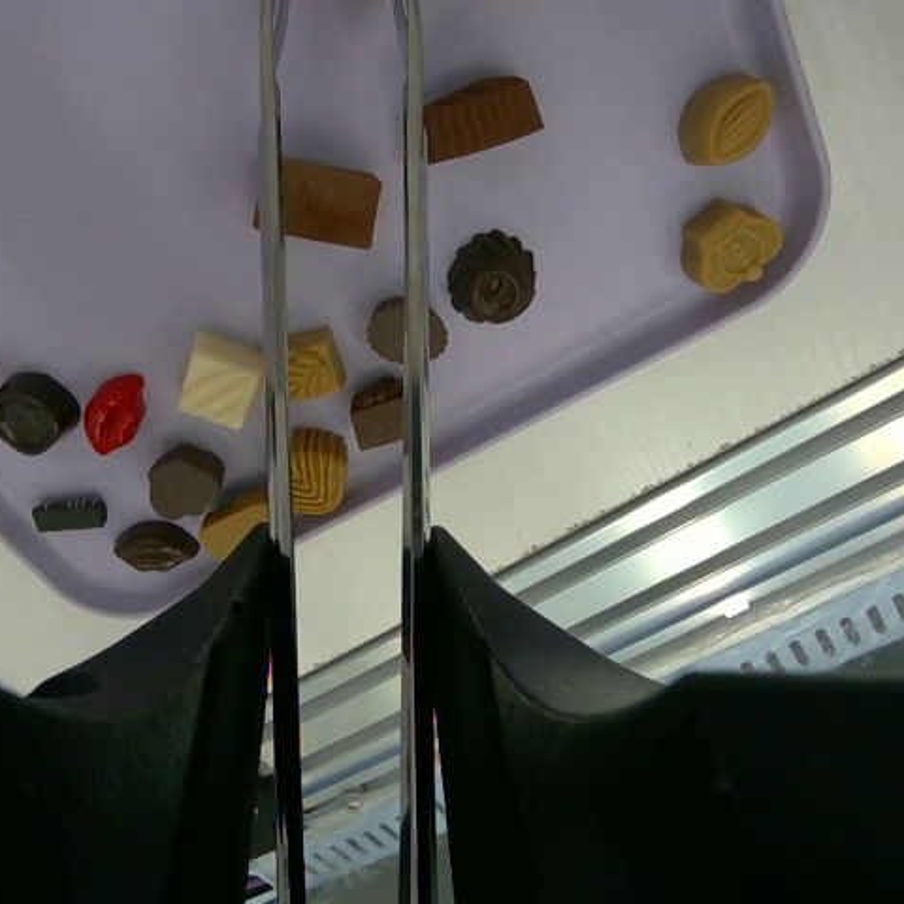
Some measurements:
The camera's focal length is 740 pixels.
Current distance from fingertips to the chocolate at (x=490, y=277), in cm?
Looks like 11.5 centimetres.

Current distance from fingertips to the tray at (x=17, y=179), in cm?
Looks like 16.8 centimetres.

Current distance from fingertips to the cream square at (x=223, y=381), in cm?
Looks like 11.5 centimetres.

